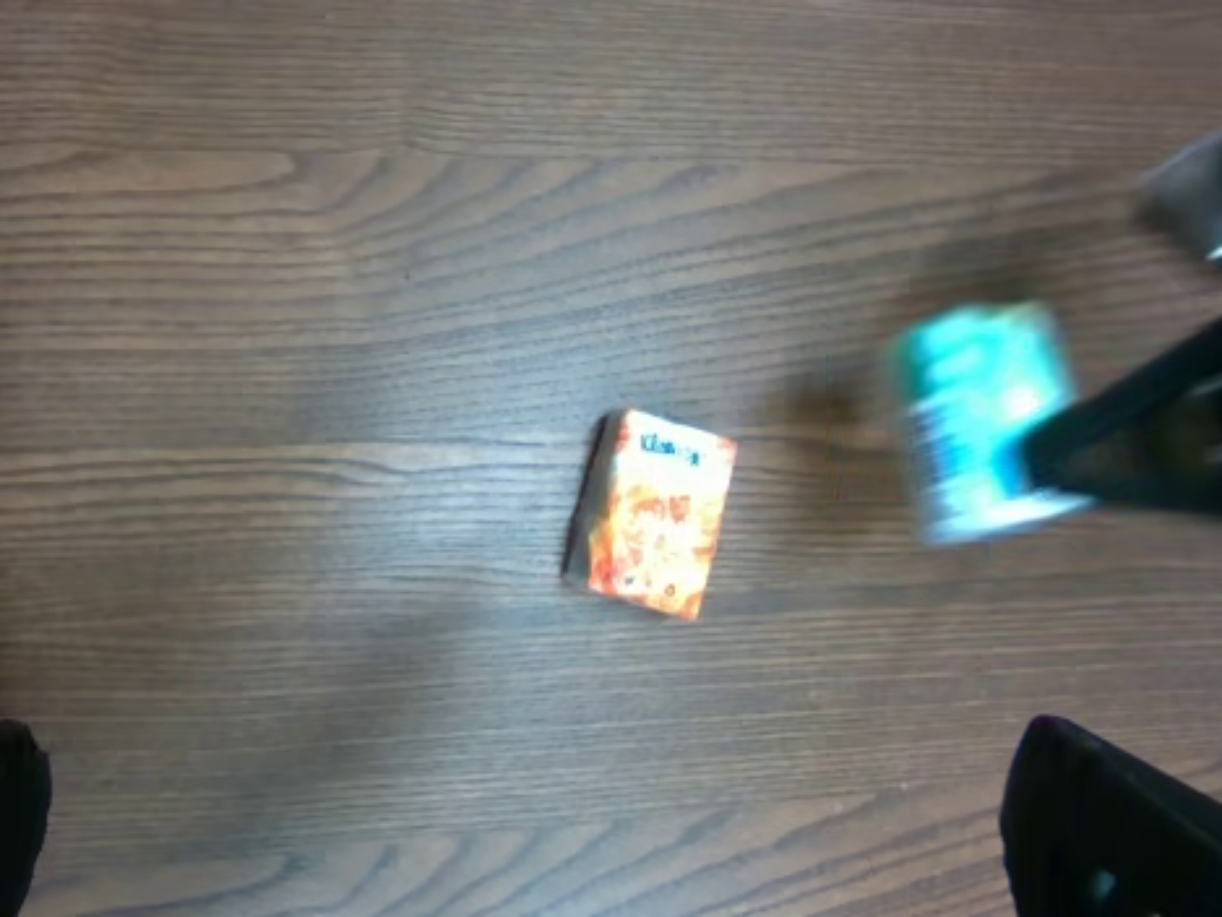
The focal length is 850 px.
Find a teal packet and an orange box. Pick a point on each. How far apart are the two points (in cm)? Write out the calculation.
Teal packet: at (980, 379), depth ≈ 28.9 cm
Orange box: at (657, 483), depth ≈ 33.6 cm
Offset across the image ≈ 10.9 cm
Depth offset = 33.6 - 28.9 = 4.7 cm
Distance = √(offset across the image² + depth offset²) = √(10.9² + 4.7²) = 11.9 cm
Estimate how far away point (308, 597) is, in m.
0.34
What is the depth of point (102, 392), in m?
0.33
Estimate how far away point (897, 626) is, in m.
0.38
